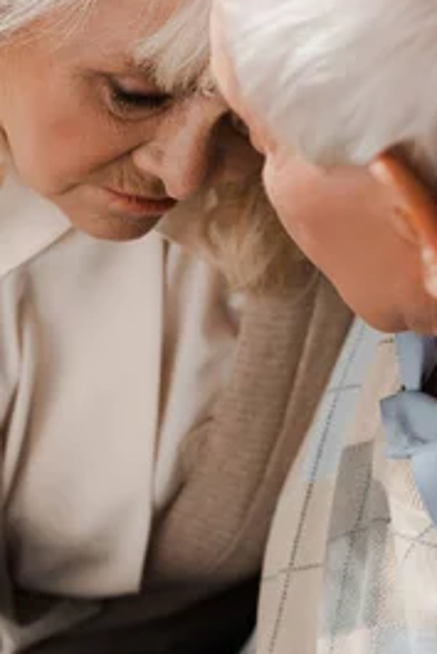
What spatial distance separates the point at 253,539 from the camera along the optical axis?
5.46 feet

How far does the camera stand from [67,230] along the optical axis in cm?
154

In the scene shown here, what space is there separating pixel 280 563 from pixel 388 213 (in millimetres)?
471

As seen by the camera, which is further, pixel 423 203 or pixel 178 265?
pixel 178 265

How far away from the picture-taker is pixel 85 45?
129 cm

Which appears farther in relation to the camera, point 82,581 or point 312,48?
point 82,581

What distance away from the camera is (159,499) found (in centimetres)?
164

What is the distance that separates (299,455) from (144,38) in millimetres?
383

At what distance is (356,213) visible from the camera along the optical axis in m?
1.08

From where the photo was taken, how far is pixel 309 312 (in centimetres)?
157

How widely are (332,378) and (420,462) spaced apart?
322 millimetres

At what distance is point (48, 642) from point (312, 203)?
2.55 ft

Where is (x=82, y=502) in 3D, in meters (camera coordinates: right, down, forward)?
(-0.11, 0.14, 1.63)

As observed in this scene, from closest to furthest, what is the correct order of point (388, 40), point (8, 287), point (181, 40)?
point (388, 40) < point (181, 40) < point (8, 287)

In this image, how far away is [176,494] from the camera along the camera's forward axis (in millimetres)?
1648

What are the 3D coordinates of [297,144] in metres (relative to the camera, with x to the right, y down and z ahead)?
(0.04, -0.09, 1.08)

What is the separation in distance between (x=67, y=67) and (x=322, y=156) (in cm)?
29

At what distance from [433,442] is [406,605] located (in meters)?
0.10

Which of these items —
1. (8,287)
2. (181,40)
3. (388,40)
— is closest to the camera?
(388,40)

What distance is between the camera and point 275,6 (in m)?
1.06

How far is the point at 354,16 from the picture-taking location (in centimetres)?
102

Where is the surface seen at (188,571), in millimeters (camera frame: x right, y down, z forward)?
(-24, 197, 1688)
